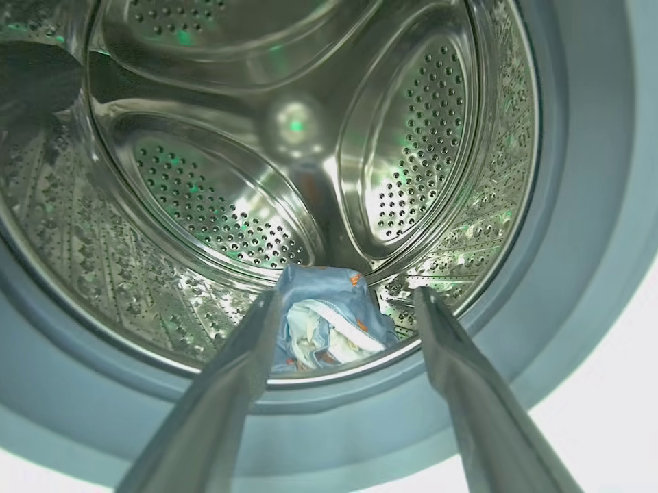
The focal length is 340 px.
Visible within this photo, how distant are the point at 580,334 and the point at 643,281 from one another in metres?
0.036

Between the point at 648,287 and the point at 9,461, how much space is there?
0.255 meters

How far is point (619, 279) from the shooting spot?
0.114m

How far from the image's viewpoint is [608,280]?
119 mm

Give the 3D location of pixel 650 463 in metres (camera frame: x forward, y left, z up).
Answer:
(0.148, -0.161, -0.110)

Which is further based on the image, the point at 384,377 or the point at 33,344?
the point at 384,377

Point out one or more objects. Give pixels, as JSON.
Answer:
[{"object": "steel drum", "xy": [426, 137]}]

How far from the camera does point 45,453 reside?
5.87 inches

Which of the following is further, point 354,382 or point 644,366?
point 354,382

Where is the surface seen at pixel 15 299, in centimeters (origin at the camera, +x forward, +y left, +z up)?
(18.0, 16.3, -2.8)

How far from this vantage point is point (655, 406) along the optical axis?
0.133 m

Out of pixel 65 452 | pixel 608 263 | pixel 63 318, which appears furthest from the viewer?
pixel 63 318

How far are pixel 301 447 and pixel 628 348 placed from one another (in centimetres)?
17.7

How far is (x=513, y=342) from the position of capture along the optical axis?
173 mm

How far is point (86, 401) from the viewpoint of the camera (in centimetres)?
18.2

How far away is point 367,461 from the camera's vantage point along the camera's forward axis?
0.186 metres

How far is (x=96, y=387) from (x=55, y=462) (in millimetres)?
48

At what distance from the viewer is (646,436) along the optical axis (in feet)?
0.464
